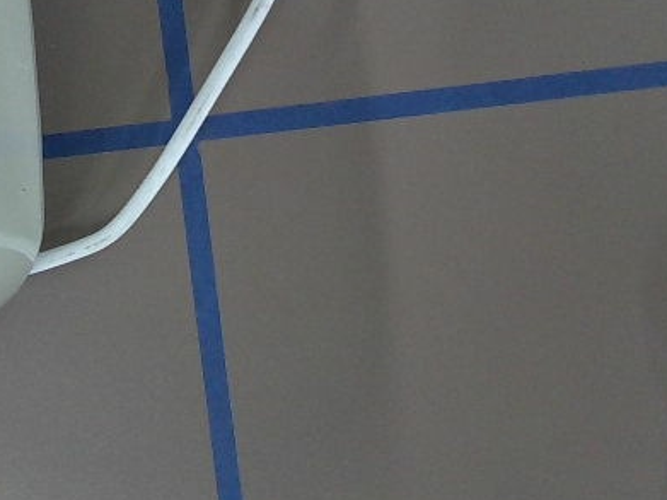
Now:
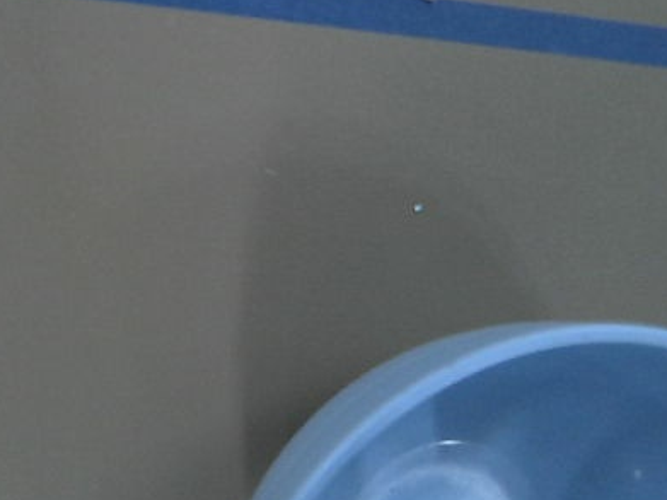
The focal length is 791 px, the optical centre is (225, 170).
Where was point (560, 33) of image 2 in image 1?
out of view
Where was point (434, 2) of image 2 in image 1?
out of view
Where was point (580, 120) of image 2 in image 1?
out of view
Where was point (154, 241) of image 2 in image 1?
out of view
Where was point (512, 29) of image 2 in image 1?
out of view
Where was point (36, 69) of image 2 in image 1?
[636, 131]
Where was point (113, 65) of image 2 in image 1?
out of view
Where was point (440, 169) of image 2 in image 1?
out of view
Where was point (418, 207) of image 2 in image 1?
out of view
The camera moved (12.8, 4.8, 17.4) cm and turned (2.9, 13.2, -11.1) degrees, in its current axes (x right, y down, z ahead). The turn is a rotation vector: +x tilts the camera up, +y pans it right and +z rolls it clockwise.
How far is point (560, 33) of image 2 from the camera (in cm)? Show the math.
Match in image 1: out of view, so can't triangulate
Depth by eye ≈ 19.8 cm
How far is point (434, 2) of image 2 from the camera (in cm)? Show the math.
Match in image 1: out of view, so can't triangulate
Depth by eye ≈ 19.1 cm
